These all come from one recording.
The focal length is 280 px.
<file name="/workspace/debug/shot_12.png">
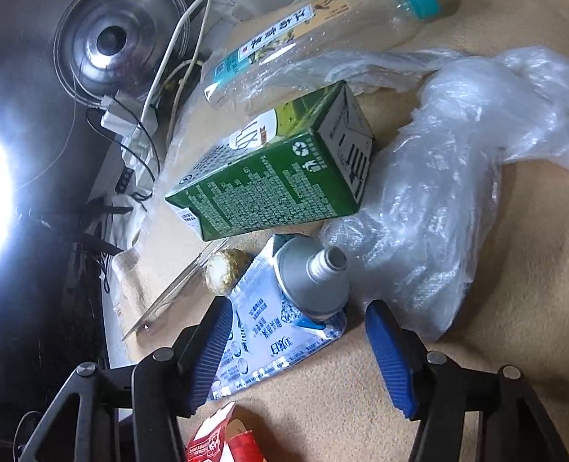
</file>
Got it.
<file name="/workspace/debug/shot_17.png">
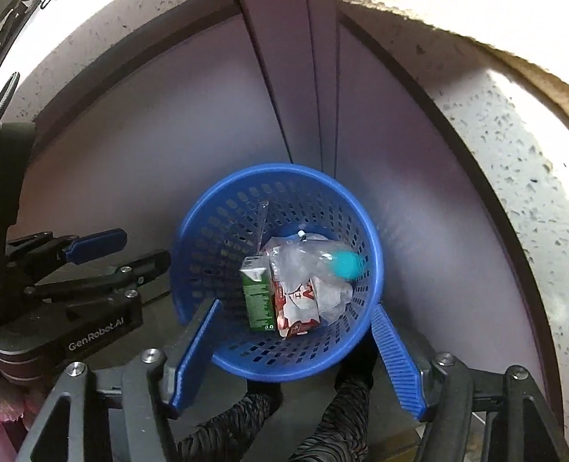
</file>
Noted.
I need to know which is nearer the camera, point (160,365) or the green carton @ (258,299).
Point (160,365)
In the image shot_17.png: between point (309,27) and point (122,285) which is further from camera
Point (309,27)
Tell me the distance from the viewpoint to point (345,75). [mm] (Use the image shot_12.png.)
Roughly 112 mm
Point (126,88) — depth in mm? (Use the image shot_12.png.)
Roughly 448 mm
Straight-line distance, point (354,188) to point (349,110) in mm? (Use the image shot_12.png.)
Roughly 42 mm
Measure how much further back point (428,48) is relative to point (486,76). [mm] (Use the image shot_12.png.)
Roughly 58 mm
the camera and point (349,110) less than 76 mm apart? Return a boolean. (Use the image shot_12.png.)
False
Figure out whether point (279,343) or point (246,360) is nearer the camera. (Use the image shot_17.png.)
Point (246,360)
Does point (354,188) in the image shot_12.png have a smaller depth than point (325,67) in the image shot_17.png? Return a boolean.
True
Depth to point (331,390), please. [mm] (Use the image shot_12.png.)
Roughly 124 mm
